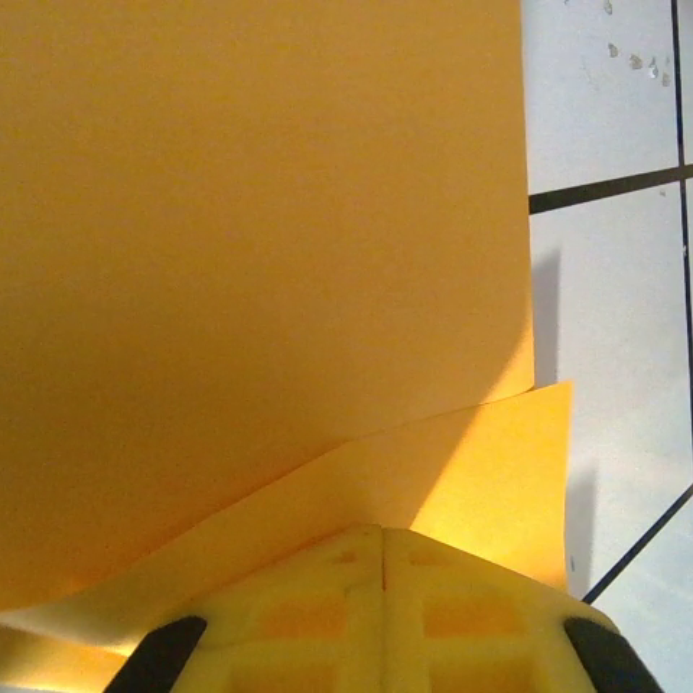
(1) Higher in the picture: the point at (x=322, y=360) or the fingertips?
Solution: the point at (x=322, y=360)
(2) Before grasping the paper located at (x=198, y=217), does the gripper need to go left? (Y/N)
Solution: Y
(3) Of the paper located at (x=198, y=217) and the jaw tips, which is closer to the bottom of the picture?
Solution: the jaw tips
